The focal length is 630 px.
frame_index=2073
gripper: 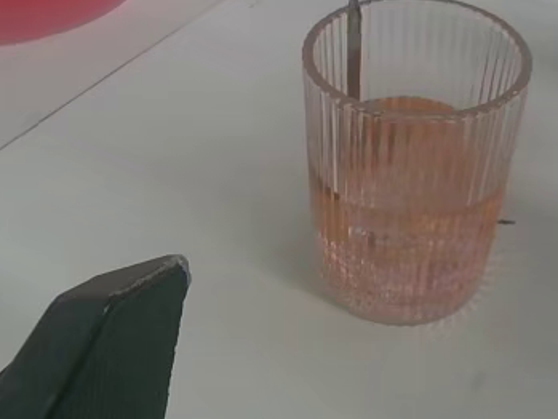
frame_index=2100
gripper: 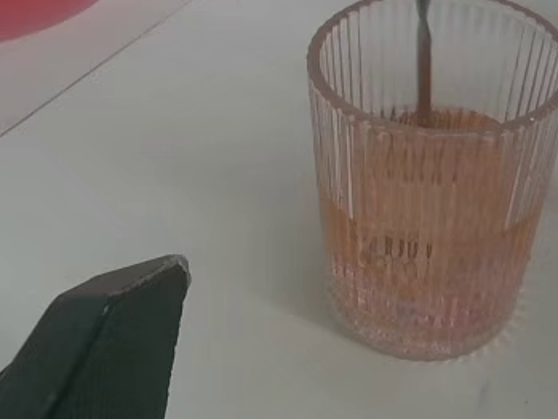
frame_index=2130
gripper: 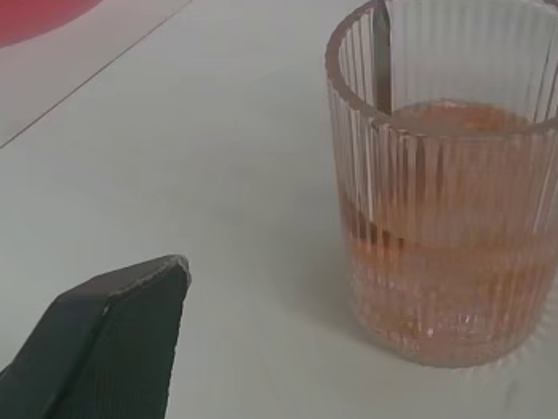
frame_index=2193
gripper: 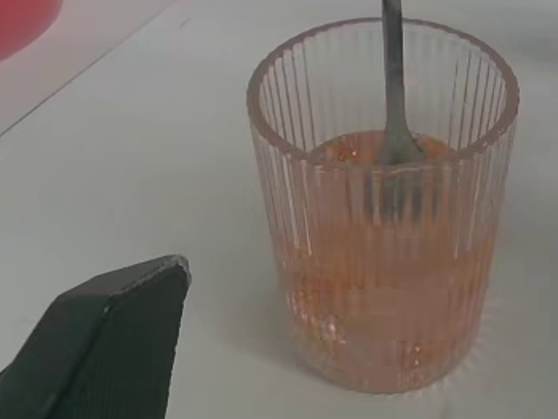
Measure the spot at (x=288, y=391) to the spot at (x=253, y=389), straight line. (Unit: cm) 1.2 centimetres
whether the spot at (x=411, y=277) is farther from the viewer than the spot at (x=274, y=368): No
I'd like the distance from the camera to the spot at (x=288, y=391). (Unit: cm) 20.6 centimetres
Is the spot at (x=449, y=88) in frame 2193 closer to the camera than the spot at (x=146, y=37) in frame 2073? Yes
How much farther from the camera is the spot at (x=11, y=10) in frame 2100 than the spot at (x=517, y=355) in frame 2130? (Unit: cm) 16.3 centimetres
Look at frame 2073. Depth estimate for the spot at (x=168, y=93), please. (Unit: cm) 35.4 centimetres
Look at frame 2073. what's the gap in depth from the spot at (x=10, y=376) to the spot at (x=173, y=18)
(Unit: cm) 34.8 centimetres
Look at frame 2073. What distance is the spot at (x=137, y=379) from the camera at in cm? 8.0 centimetres
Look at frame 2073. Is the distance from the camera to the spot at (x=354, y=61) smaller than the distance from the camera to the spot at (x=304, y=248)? Yes
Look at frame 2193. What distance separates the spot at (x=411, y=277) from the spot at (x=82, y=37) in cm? 30.5 centimetres
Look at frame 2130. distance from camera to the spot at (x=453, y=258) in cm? 16.7 centimetres
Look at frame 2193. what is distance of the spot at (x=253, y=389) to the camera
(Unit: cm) 20.8 centimetres
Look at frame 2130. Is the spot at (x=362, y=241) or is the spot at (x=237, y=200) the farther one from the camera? The spot at (x=237, y=200)
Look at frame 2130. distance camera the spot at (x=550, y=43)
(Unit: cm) 16.7 centimetres
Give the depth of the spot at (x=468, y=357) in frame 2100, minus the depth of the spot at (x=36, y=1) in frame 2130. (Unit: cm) -15.3 centimetres
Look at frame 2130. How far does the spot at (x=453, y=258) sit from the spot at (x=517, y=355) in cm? 5.1 centimetres
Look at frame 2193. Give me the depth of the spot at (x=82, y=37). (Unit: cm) 40.2 centimetres
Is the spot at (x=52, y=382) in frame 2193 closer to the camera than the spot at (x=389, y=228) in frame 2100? Yes
